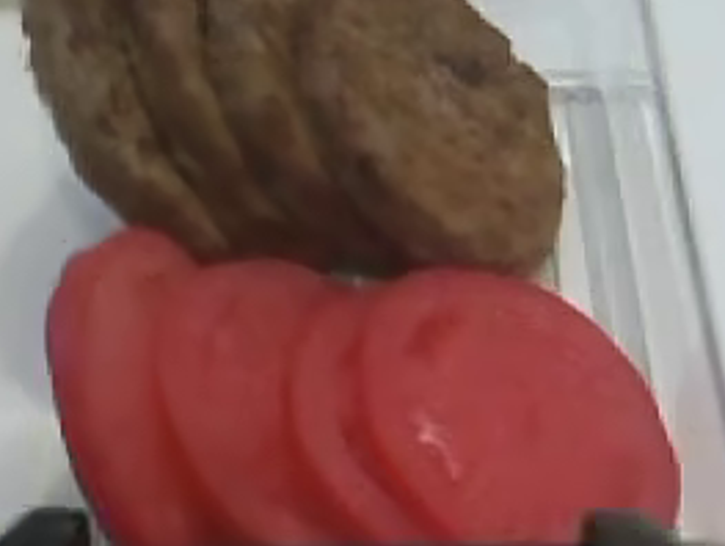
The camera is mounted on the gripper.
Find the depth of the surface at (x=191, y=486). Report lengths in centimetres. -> 27.2
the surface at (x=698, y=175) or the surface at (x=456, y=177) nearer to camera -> surface at (x=456, y=177)
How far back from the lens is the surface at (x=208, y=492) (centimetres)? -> 27.1
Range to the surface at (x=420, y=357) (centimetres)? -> 30.6
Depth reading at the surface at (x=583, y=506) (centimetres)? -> 29.7
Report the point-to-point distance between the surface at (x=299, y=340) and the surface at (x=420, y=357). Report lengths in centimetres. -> 2.8
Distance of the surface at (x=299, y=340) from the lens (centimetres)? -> 30.6
